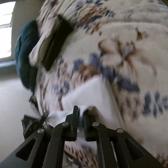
Of the white garment at (93,93) and the dark teal cloth at (26,54), which has the smaller depth?
The white garment
Of the surface at (20,42) and the surface at (113,32), which has the smaller depth?
The surface at (113,32)
Of the surface at (115,40) and the surface at (66,52), which has the smaller depth?
The surface at (115,40)
Of the surface at (132,96) and the surface at (28,46), which has the smaller depth?
The surface at (132,96)
